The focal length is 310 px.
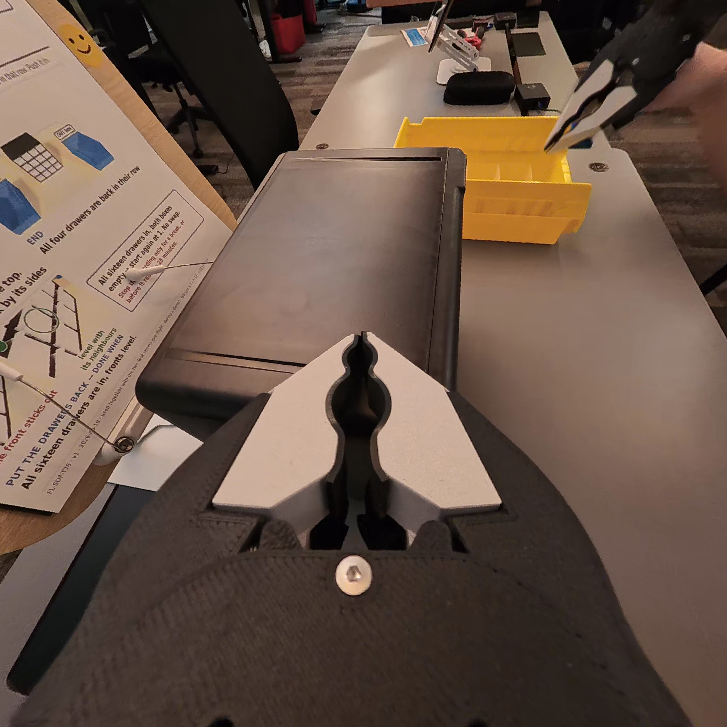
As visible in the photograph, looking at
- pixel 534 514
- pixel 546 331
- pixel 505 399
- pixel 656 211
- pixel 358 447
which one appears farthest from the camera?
pixel 656 211

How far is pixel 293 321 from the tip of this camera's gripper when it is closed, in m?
0.04

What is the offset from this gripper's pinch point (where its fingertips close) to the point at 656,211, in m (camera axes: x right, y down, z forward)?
(0.500, -0.244, 0.368)

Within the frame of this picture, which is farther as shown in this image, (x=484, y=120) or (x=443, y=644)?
(x=484, y=120)

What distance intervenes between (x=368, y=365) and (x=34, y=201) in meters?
0.25

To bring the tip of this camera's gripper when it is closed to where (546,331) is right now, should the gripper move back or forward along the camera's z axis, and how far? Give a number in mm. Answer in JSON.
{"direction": "forward", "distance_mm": 256}

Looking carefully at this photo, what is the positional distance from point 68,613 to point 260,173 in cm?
94.7

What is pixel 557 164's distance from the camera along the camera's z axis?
0.55 metres

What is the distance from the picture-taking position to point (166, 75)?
2085 millimetres

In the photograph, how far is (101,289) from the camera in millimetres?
229

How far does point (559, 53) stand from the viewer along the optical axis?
1021 mm

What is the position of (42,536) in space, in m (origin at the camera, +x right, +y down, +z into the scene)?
(-0.203, 0.109, 0.193)

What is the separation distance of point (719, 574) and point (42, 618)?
0.61 meters

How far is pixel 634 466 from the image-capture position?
0.31 m

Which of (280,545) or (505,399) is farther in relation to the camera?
(505,399)

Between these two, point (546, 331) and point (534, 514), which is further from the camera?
point (546, 331)

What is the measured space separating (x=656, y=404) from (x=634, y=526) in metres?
0.14

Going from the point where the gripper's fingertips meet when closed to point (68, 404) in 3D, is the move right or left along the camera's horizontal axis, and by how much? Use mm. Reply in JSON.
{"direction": "left", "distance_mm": 197}

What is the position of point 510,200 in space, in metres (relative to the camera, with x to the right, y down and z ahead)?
(0.214, -0.237, 0.444)

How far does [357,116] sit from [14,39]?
89.6 centimetres

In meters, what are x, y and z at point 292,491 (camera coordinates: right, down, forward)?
(-0.016, 0.028, 0.067)

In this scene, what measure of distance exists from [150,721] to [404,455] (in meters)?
0.06

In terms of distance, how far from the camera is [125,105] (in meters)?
0.26

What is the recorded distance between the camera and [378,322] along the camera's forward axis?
164 mm

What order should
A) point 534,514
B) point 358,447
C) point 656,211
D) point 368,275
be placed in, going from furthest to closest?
point 656,211 > point 368,275 > point 358,447 > point 534,514

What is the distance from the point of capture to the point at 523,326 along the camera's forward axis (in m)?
0.42

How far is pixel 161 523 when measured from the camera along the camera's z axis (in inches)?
2.43
